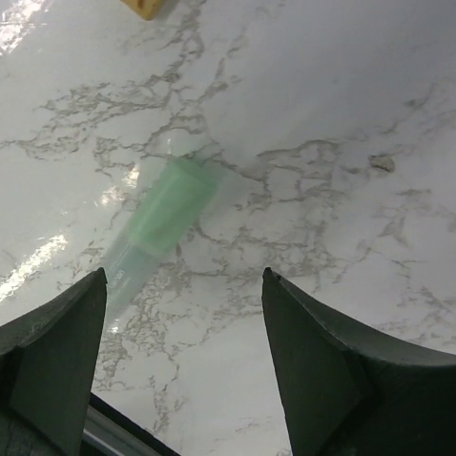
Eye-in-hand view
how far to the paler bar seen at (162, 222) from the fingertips About 2.8 centimetres.
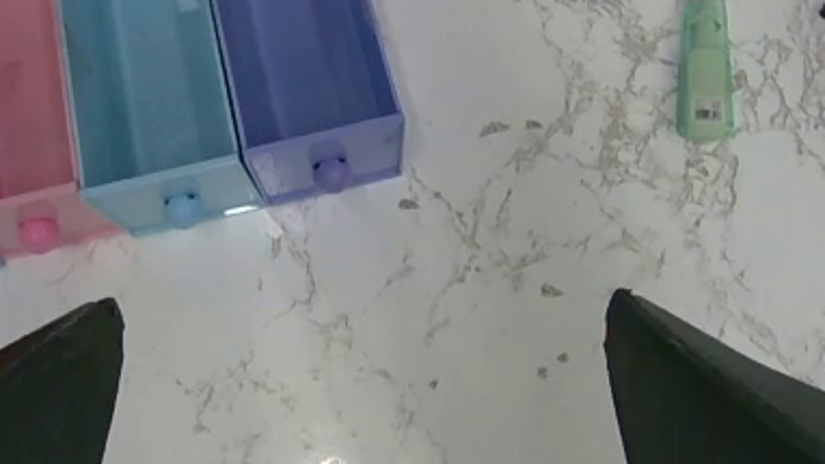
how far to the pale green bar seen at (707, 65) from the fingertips About 35.5 centimetres.
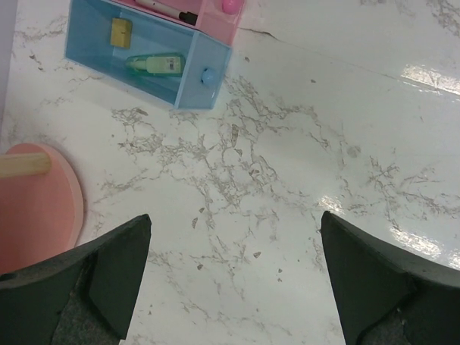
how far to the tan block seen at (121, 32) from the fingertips About 33.3 centimetres.
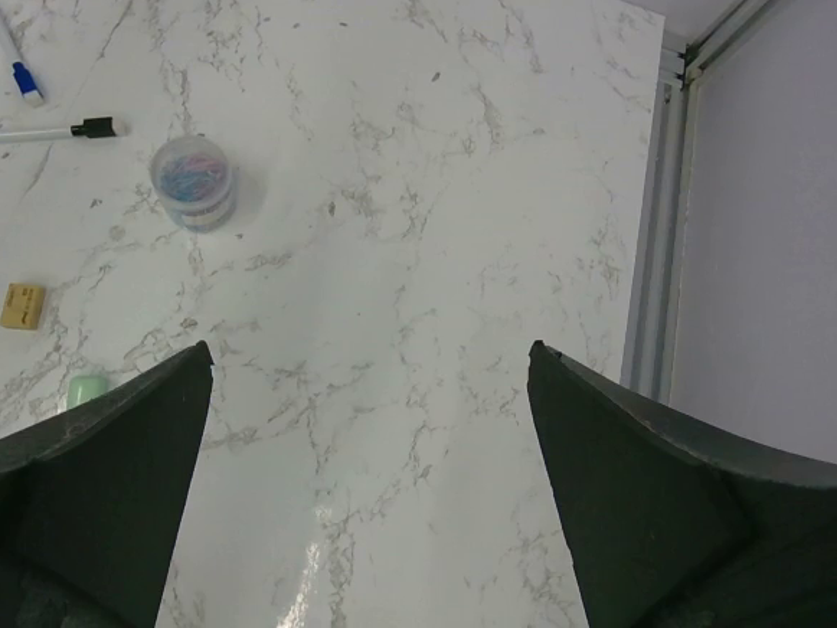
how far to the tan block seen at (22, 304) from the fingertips About 36.9 centimetres.
